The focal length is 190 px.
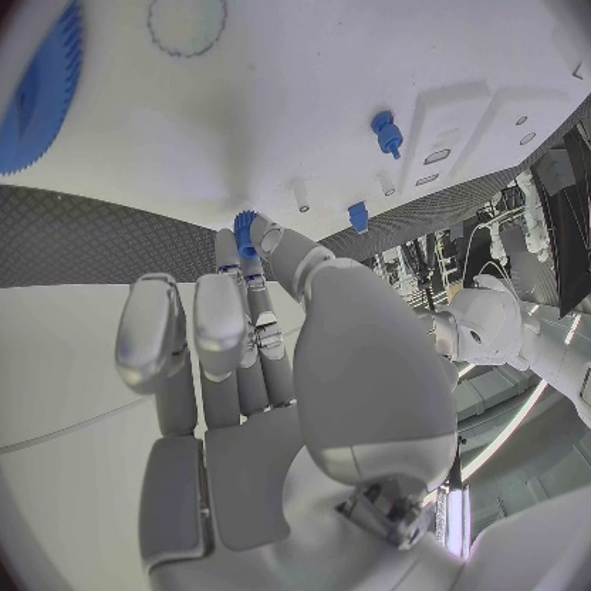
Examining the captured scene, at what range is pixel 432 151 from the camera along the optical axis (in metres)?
0.108

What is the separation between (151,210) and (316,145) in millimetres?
108

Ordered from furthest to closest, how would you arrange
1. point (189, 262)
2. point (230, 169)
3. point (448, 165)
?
1. point (189, 262)
2. point (448, 165)
3. point (230, 169)

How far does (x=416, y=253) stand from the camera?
0.684 metres

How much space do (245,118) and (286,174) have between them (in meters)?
0.050

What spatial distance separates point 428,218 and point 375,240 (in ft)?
0.407

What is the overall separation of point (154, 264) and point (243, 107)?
167 mm

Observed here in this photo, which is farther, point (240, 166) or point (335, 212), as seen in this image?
point (335, 212)

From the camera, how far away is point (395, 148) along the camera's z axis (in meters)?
0.087

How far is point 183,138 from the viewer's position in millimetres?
67

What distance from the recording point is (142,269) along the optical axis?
0.166m

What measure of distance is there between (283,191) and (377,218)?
0.180 metres

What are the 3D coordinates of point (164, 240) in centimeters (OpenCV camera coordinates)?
(-11.3, -3.7, 14.1)

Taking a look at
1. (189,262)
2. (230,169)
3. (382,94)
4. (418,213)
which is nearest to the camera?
(382,94)

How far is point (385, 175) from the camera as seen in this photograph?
5.53 inches

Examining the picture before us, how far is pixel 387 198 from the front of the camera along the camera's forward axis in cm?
19.1

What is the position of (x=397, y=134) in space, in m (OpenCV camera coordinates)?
(0.056, -0.072, 0.083)

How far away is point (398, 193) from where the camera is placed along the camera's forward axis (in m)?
0.183

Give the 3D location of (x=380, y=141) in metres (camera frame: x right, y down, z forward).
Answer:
(0.047, -0.070, 0.089)

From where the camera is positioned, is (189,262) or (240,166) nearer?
(240,166)

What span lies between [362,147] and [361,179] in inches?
1.60

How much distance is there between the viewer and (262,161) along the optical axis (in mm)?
100

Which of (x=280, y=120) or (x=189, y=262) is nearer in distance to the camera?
(x=280, y=120)
